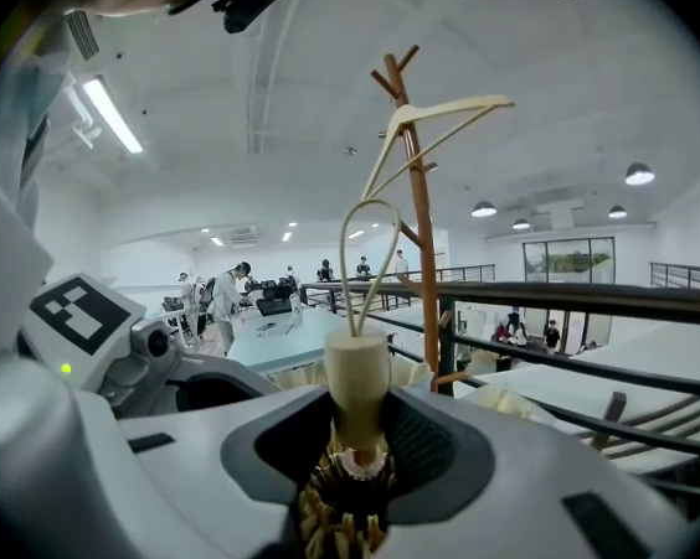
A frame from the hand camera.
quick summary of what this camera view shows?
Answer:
A gripper holds a pale cylindrical handle with a loop on top and bristles below, with a wooden stand holding a hanger behind it and people working in a bright white room with black railings.
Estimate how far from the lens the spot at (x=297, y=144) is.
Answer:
262cm.
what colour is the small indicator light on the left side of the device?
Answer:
The indicator light is yellow-green.
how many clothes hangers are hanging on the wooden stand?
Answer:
There is one hanger on the stand.
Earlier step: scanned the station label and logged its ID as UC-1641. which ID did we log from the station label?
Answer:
UC-1641
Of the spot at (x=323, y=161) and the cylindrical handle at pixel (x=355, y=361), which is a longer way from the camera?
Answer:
The spot at (x=323, y=161).
